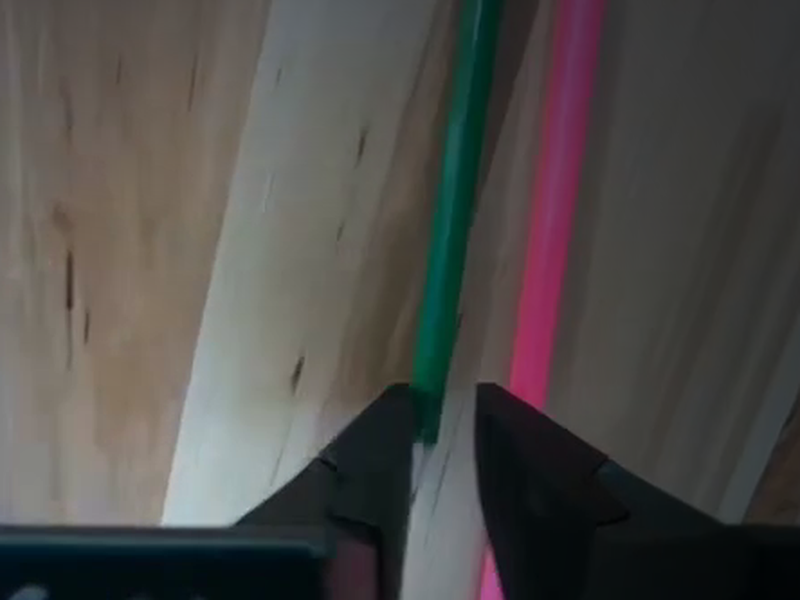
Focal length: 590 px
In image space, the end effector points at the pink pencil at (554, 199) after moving up.
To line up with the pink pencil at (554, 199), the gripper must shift right.
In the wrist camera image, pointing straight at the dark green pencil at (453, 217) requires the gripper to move up.
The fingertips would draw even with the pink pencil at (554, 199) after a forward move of 0.013 m.
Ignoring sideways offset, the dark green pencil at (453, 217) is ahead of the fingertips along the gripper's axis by 0.007 m.
